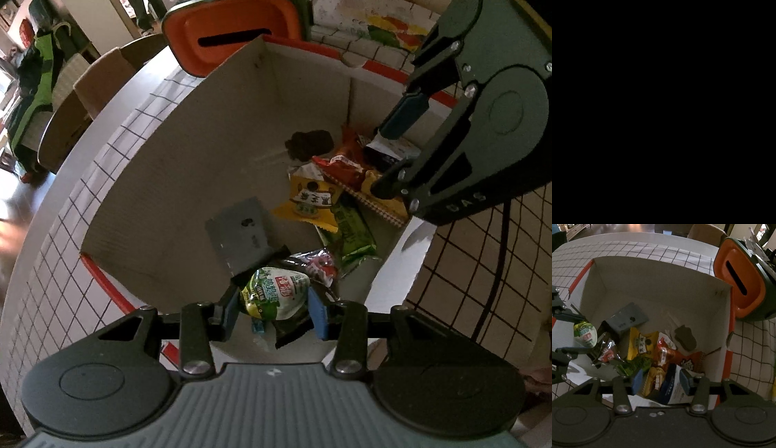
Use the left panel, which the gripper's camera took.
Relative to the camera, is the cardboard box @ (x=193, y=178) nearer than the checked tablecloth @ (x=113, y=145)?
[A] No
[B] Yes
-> B
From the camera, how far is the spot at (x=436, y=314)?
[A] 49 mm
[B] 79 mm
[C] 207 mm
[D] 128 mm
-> C
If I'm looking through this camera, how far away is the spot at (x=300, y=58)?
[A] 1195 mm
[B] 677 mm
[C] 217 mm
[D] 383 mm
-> C
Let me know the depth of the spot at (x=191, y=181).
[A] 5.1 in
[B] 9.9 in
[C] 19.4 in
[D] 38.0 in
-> B
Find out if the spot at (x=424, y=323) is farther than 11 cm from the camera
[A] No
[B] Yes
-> A
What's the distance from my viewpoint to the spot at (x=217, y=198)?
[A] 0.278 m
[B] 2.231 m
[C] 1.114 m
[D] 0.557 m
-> A
